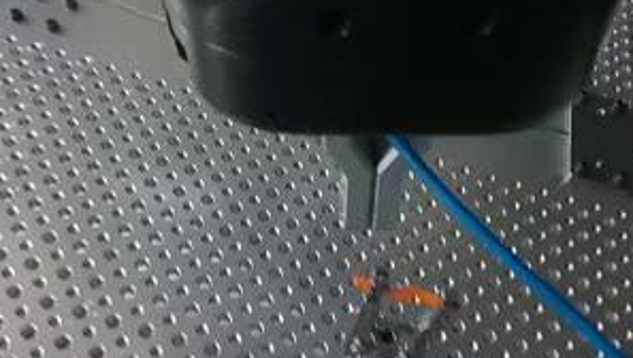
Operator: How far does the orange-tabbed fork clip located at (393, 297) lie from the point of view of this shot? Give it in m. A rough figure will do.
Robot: I'd estimate 0.41 m.
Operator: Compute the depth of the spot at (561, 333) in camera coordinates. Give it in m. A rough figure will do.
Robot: About 0.41 m.
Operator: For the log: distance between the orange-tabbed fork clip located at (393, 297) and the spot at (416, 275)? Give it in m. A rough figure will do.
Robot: My estimate is 0.03 m.
